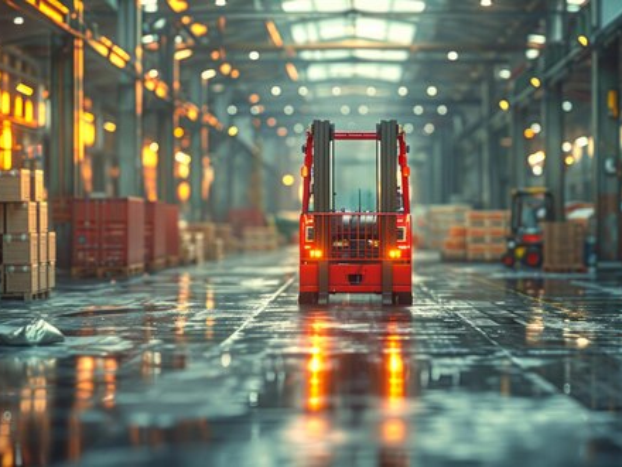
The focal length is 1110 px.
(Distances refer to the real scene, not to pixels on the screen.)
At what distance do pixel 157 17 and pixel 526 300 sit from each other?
24.3 m

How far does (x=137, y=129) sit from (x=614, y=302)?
22.6m

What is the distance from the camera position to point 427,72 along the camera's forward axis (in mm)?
64035

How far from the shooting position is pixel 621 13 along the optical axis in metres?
30.0

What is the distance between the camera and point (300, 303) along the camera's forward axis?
2051 cm

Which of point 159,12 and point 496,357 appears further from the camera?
point 159,12

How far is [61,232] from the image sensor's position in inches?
1313

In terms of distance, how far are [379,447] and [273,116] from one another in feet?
227

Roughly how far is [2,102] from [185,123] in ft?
60.3

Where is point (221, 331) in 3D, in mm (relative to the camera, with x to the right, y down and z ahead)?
(-1234, 1352, 15381)

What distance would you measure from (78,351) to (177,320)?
448 cm

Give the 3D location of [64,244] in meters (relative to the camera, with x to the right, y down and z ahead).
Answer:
(-7.39, 0.32, 33.69)

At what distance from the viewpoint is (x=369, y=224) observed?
65.8 ft

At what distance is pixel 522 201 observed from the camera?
1583 inches

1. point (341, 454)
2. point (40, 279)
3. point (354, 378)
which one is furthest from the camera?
point (40, 279)

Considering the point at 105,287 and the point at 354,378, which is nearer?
the point at 354,378

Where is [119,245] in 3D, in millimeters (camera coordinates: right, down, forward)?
(-5662, 356, 33186)

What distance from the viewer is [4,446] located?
7468 millimetres

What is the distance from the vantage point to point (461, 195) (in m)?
76.8

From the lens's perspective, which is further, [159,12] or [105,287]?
[159,12]

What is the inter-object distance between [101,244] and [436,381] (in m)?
23.9

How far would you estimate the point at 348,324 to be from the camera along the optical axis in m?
16.3

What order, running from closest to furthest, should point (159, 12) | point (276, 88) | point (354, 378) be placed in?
point (354, 378), point (159, 12), point (276, 88)
